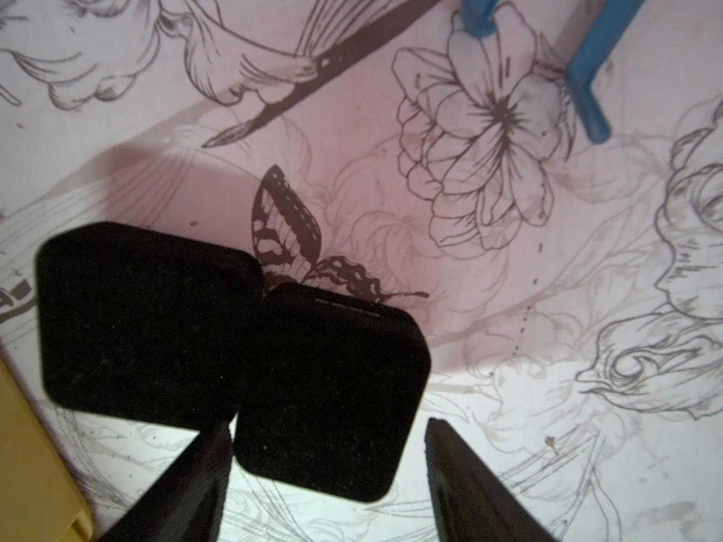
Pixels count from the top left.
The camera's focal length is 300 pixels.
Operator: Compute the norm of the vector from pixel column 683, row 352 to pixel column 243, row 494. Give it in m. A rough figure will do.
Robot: About 0.17 m apart.
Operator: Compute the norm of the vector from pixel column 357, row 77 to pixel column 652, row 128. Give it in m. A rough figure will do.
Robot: About 0.09 m apart.
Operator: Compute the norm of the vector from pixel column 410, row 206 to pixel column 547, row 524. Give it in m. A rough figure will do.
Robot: About 0.14 m apart.
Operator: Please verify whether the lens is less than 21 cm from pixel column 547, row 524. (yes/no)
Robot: yes
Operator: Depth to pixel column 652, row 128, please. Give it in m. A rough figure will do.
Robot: Approximately 0.10 m.
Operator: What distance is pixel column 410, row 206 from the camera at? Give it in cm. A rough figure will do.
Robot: It's about 10 cm away.
